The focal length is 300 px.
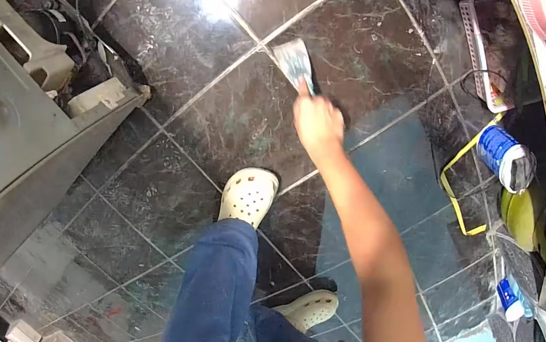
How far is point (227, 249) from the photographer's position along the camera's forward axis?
635 millimetres

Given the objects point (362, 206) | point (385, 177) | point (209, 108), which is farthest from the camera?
point (385, 177)

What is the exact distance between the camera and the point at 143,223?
0.799 meters

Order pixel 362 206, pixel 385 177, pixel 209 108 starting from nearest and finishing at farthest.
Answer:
pixel 362 206 < pixel 209 108 < pixel 385 177

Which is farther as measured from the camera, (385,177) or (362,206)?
(385,177)

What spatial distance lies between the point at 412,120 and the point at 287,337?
61.2 cm

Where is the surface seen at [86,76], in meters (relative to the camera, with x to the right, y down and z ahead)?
(-0.390, -0.215, 0.536)

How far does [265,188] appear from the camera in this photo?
675mm

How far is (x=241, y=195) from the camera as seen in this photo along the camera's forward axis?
2.235 ft

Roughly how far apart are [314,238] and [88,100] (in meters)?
0.640

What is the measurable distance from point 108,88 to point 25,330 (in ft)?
6.072

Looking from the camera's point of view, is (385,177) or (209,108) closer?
(209,108)

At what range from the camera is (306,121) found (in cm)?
49.1

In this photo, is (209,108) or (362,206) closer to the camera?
(362,206)

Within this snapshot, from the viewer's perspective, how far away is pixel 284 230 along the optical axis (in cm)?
79.9

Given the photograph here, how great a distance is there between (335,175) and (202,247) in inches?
12.96

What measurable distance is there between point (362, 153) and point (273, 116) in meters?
0.227

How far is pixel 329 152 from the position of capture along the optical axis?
18.50 inches

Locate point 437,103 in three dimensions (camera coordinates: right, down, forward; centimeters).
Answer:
(38.7, -15.8, 61.2)

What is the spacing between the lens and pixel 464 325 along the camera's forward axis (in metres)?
1.005

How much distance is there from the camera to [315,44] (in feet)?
1.887

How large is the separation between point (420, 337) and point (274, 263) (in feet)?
2.121

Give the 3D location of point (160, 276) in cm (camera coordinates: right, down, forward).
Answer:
(-36.5, 34.7, 90.0)
